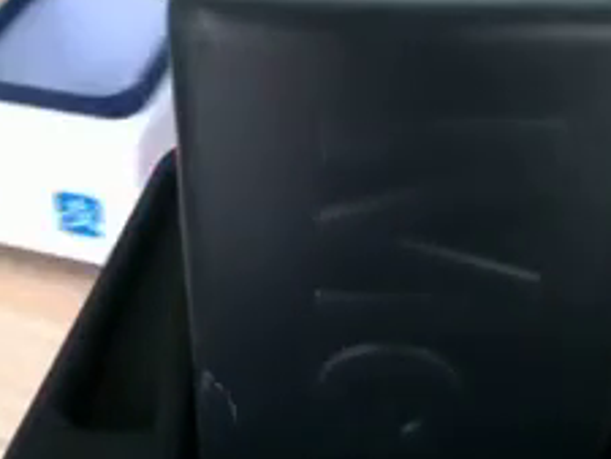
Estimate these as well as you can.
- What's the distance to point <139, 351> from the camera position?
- 9.0 cm.
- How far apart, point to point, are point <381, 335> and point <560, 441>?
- 1.9 cm.
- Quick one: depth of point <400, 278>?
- 6.6 cm.
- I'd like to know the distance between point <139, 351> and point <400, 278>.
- 3.5 cm.
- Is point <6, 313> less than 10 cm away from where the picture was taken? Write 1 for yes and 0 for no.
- 0
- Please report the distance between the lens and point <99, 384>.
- 8.6 cm.
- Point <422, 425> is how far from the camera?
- 7.5 cm.
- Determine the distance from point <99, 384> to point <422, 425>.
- 3.2 cm.
